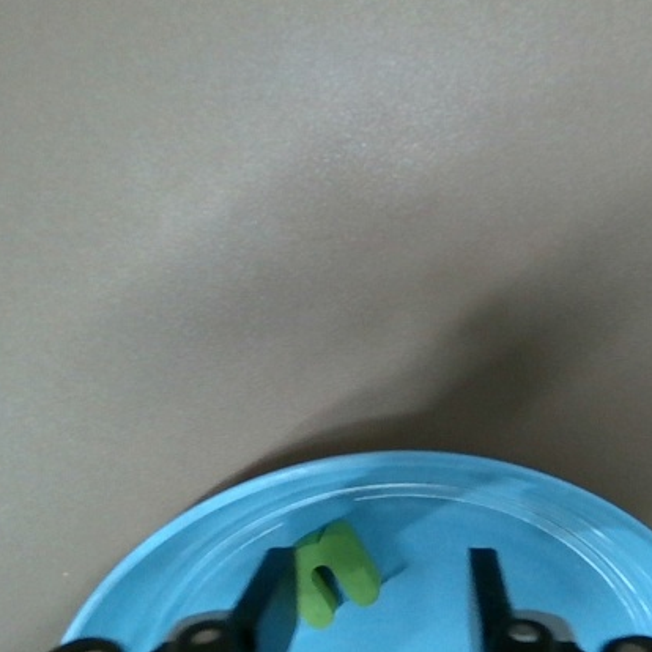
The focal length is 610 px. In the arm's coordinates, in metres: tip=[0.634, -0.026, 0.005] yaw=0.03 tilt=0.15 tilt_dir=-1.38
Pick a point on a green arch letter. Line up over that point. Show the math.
Green arch letter: pixel (353, 570)
Where the gripper would land: (381, 567)
Offset right in the picture ≈ -0.008 m
Offset up in the picture ≈ 0.000 m
Picture right, in the arm's axes = (cos(yaw), sin(yaw)) = (cos(0.03), sin(0.03)) = (1.000, 0.030)
Picture up, in the arm's axes = (-sin(yaw), cos(yaw)) = (-0.030, 1.000)
Move = offset right * picture right + offset up * picture up = -0.008 * (1.000, 0.030) + 0.000 * (-0.030, 1.000) = (-0.008, 0.000) m
Goal = tip + move = (0.634, -0.026) + (-0.008, 0.000) = (0.626, -0.026) m
Length of the move = sqrt((-0.008)^2 + 0.000^2) = 0.008 m
Already lined up (within 0.02 m)? 0.008 < 0.02, so yes
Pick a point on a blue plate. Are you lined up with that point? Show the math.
Blue plate: pixel (619, 563)
Where the gripper would land: (381, 567)
Offset right in the picture ≈ 0.064 m
Offset up in the picture ≈ 0.002 m
Picture right, in the arm's axes = (cos(yaw), sin(yaw)) = (cos(0.03), sin(0.03)) = (1.000, 0.030)
Picture up, in the arm's axes = (-sin(yaw), cos(yaw)) = (-0.030, 1.000)
Move = offset right * picture right + offset up * picture up = 0.064 * (1.000, 0.030) + 0.002 * (-0.030, 1.000) = (0.064, 0.004) m
Goal = tip + move = (0.634, -0.026) + (0.064, 0.004) = (0.698, -0.022) m
Length of the move = sqrt(0.064^2 + 0.004^2) = 0.064 m
Lined up (within 0.02 m)? 0.064 >= 0.02, so no
